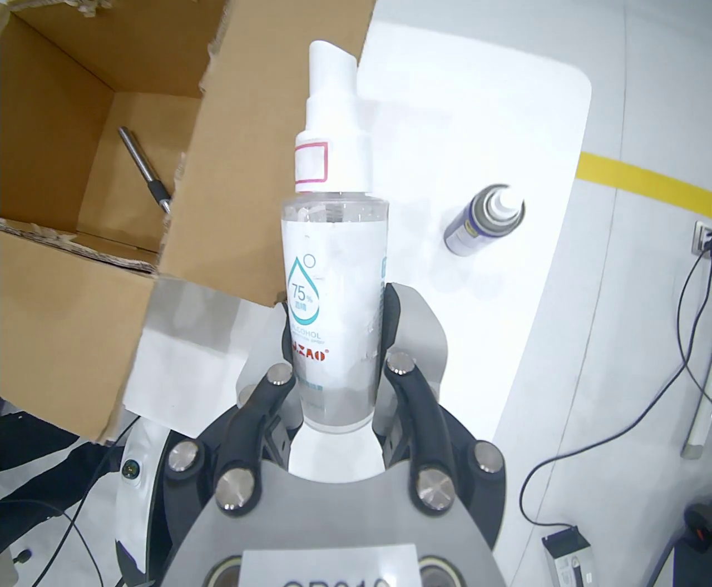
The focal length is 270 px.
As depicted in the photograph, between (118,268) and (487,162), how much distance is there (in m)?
0.390

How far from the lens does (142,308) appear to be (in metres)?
0.184

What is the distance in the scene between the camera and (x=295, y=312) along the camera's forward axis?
10.2 cm

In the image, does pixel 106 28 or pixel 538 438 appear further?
pixel 538 438

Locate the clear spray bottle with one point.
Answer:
(334,250)

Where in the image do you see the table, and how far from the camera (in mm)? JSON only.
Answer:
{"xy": [445, 110], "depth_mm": 330}

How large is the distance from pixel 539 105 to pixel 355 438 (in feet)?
1.576

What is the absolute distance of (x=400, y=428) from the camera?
0.080m

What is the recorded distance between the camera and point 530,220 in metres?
0.314

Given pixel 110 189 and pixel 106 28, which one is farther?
pixel 110 189

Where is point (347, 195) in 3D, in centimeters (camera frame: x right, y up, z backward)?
(-0.1, 3.2, -8.9)

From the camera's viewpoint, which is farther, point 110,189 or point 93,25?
point 110,189

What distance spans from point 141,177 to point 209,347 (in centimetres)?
25.5

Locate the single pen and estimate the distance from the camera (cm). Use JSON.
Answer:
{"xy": [142, 167], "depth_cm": 34.7}

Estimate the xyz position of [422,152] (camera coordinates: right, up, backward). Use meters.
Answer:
(0.092, 0.175, -0.331)

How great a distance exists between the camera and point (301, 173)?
92mm

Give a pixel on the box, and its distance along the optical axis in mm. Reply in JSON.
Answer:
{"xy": [66, 333], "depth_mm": 191}

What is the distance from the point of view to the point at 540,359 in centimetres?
80.7

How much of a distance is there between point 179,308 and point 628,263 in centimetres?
121.1

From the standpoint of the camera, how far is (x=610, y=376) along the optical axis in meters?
0.784

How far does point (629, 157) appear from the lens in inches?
33.38
